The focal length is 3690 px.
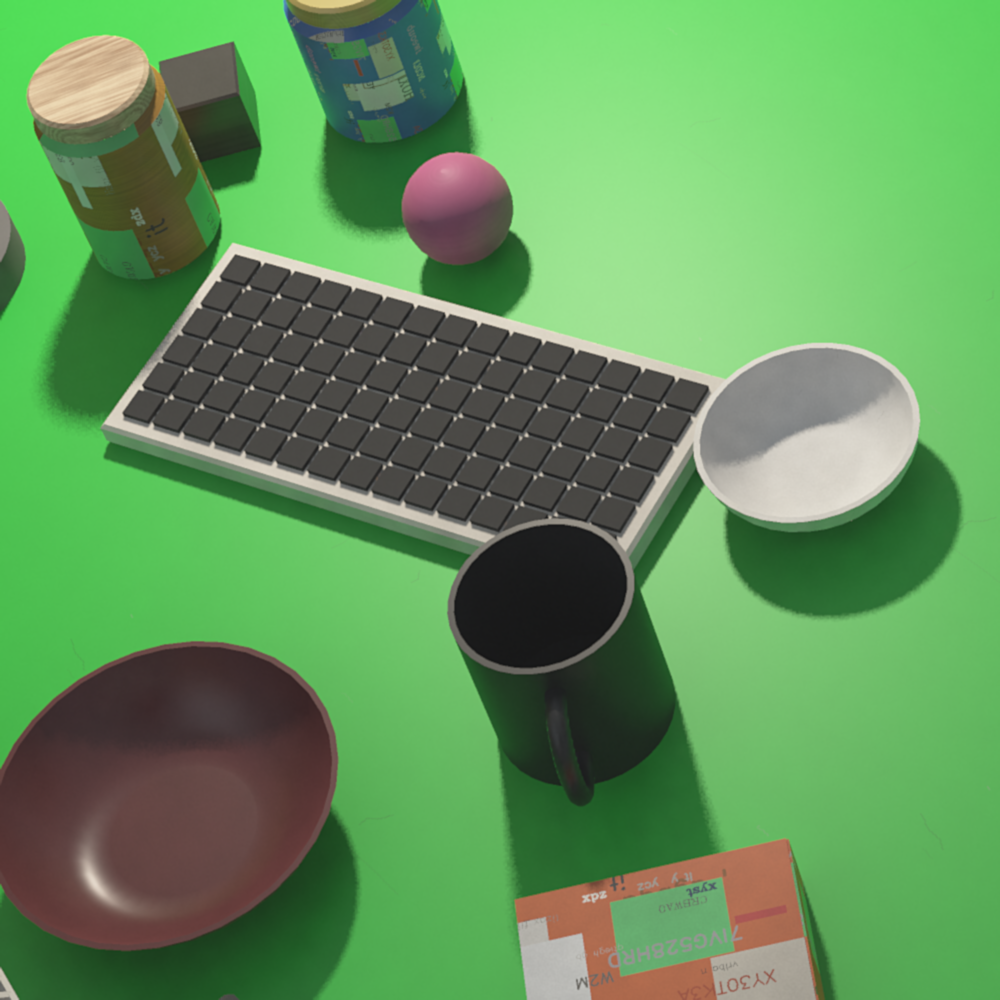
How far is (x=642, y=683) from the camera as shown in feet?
5.397

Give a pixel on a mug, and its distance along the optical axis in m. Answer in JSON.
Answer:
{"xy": [551, 620], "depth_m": 1.709}

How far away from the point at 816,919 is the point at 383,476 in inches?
13.21

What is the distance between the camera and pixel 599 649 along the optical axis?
1607 millimetres

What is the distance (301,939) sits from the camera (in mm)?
1659

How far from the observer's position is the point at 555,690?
1.612 meters

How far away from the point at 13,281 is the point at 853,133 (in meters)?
0.450

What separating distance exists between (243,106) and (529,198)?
16.7 centimetres

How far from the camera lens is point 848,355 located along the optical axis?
175.3 centimetres

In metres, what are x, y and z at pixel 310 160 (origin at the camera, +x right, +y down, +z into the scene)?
(-0.101, -0.181, 1.966)

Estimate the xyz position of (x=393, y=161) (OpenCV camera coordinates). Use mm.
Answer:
(-56, -179, 1950)

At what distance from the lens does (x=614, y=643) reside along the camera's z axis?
1612 millimetres

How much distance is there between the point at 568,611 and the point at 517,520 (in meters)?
0.069

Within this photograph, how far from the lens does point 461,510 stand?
1.768 meters

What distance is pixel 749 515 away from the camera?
1.704 m

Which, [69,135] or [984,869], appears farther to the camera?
[69,135]

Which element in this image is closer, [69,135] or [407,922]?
[407,922]

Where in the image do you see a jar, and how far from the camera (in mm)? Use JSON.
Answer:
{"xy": [122, 157], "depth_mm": 1865}
